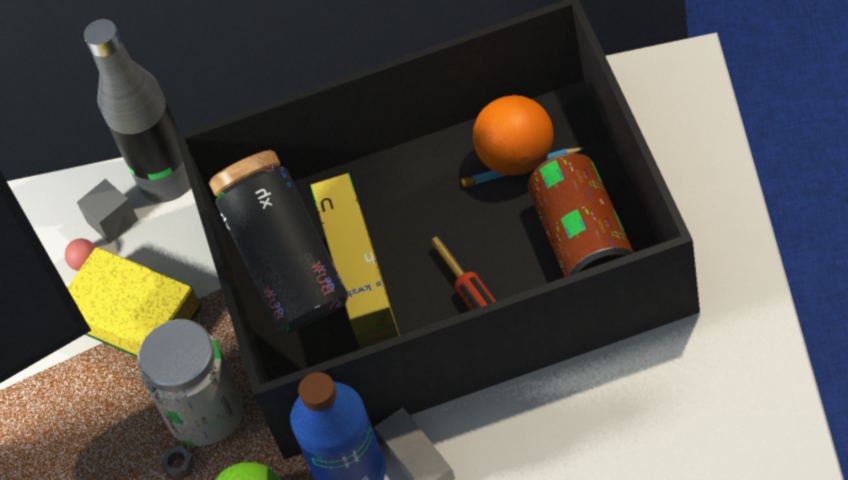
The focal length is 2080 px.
How far off is the sponge seen at <128, 300> from whoever took this picture? No need to be exact. Roughly 6 feet.
Of the bottle seen at <335, 431> and the cube seen at <107, 211>, which has the smaller depth? I'd say the bottle.
Of the surface at <446, 203> and the surface at <24, 225>, which one is farther from the camera? My answer is the surface at <446, 203>.
I'm wondering how far the sponge seen at <128, 300> is from the bottle seen at <335, 431>. No need to be exact. roughly 1 foot
Let me know the depth of the screwdriver seen at <465, 282>. No need to be exact. 6 feet or so.
Please tell me the depth of the surface at <750, 208> as seen from the camera. No need to be exact. 6 feet or so.
In this picture, how far from the camera is the surface at <798, 377>? No need to be exact. Around 6 feet.
Tell me the distance from the viewpoint to the surface at <444, 165>. No need to be exact. Its depth is about 7 feet.
